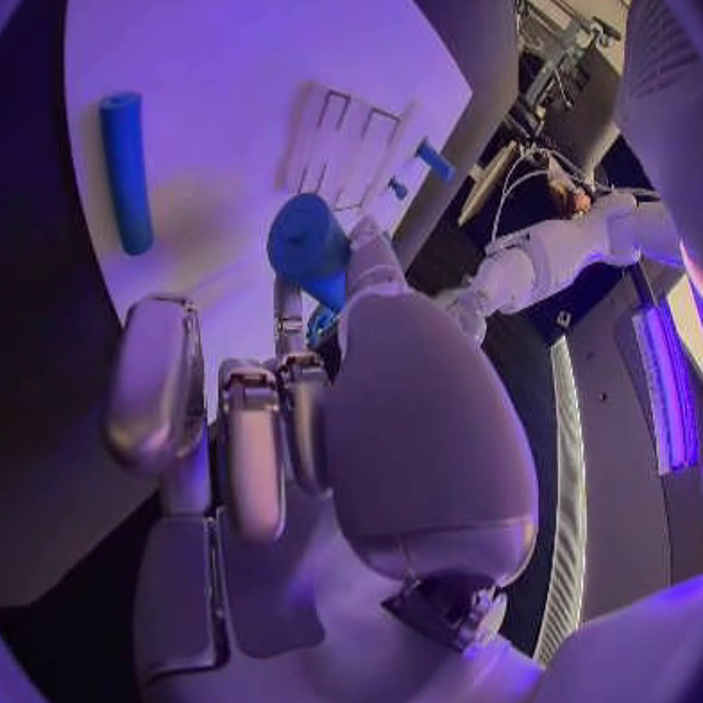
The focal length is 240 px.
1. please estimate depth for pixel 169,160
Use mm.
Approximately 68 millimeters.
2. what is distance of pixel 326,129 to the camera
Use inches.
Its depth is about 4 inches.
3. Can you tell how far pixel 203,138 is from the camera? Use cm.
Somewhere near 7 centimeters.
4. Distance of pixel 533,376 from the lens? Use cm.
Depth: 189 centimeters.
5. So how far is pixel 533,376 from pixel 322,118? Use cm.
It comes to 251 centimeters.
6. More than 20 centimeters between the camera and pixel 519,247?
Yes.
